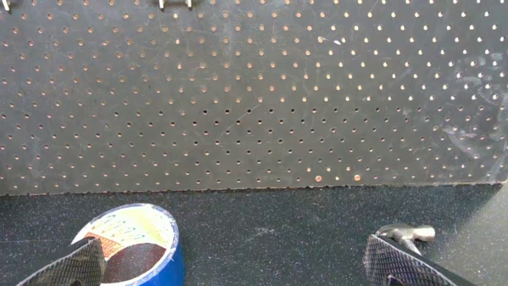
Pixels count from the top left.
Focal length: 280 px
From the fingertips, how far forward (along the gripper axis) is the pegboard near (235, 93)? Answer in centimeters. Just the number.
23.9
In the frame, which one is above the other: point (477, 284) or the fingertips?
the fingertips
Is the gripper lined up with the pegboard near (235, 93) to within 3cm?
yes
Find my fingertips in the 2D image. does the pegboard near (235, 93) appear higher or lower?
higher
